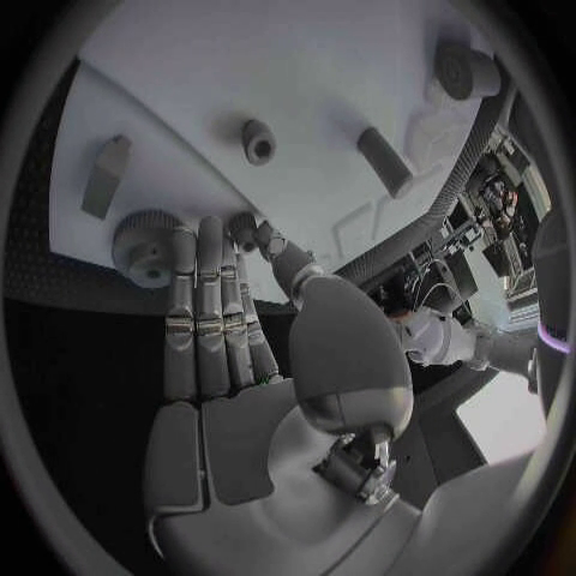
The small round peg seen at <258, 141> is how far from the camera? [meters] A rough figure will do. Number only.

0.05

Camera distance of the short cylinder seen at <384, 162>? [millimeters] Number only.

68

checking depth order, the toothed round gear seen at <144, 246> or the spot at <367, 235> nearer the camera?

toothed round gear seen at <144, 246>

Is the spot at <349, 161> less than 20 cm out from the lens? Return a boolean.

true

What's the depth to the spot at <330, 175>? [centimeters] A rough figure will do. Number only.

10

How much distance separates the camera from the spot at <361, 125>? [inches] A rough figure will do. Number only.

3

